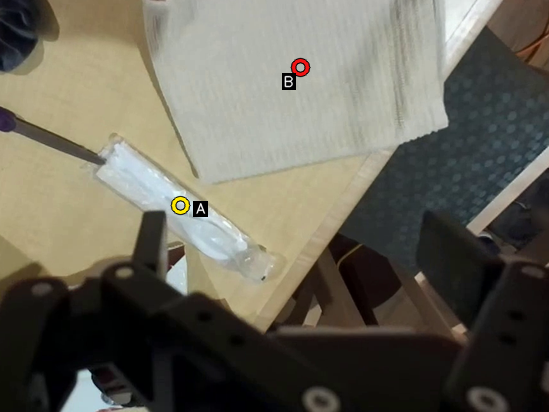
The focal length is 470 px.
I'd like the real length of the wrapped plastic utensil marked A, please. around 21.2cm
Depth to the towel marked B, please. Approximately 38.9cm.
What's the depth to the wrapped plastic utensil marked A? The wrapped plastic utensil marked A sits about 45.0cm away.
